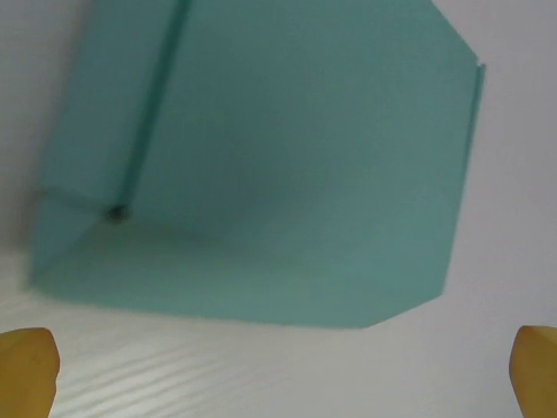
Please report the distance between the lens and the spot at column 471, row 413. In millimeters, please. 336
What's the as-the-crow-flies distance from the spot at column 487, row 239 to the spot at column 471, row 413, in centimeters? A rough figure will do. 13
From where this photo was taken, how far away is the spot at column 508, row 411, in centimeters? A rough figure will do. 39
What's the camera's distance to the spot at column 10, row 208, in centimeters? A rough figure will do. 11
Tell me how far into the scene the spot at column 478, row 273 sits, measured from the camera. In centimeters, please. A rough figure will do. 32
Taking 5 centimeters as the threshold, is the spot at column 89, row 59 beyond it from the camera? yes
